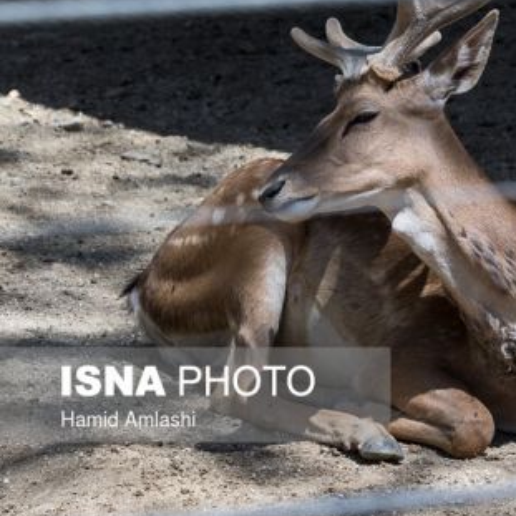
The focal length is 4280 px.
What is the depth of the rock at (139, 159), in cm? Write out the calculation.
Endpoints: (120, 154), (162, 163)
Actual size ≈ 10.0 cm
Size in the image = sqrt((162 - 120)^2 + (163 - 154)^2) = 43 px
Depth = focal length * actual size / size in the image = 4280 * 10.0 / 43 = 995.3 cm
